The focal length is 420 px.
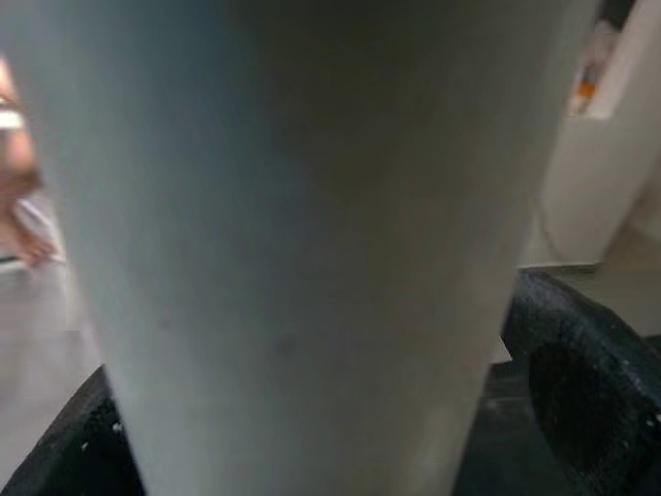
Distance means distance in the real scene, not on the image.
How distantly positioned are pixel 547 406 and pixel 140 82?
0.275ft

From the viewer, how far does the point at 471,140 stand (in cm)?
4.8

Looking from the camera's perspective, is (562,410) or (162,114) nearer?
(162,114)

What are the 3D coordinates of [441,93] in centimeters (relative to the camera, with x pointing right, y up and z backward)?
(1.2, 1.6, -4.6)

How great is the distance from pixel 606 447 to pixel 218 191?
69mm

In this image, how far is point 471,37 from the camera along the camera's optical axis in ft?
0.15

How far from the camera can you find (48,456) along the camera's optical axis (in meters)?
0.06

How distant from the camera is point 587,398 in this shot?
6.7 centimetres

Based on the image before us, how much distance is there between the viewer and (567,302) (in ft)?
0.24

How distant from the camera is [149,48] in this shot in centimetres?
4.7

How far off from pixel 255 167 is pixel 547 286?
5.9 cm

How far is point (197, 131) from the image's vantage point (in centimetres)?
4.8

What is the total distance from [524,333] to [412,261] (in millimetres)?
41

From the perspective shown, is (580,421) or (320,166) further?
(580,421)

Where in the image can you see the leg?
[298, 249]

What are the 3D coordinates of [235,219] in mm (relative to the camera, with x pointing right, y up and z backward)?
(-11, 3, -50)

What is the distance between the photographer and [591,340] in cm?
6.5

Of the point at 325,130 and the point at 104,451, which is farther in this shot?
the point at 104,451
